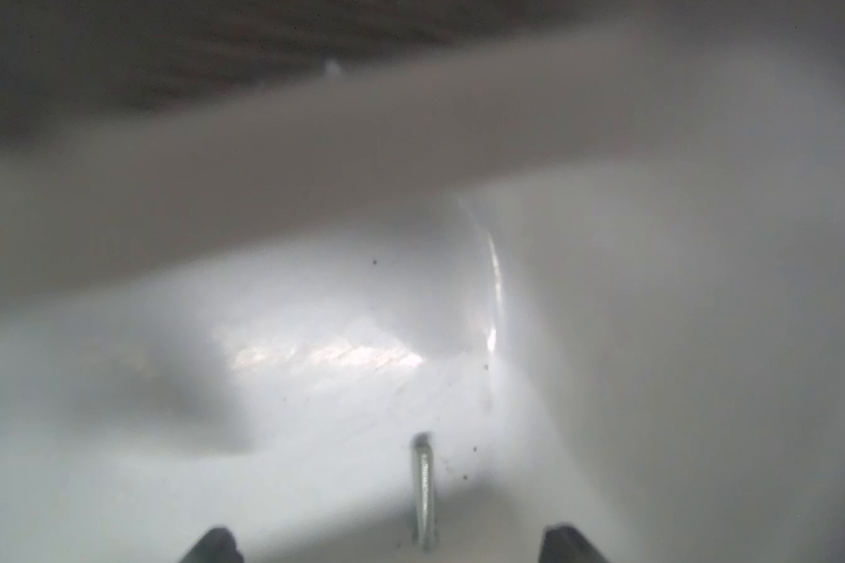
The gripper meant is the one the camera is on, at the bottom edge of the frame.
Input: What is the lateral distance, with direction, from the gripper tips to the single screw located at (423, 500), in millimetres?
Output: right 15
Input: After going 20 mm forward, am I still short of the single screw located at (423, 500)? True or false?
Output: True
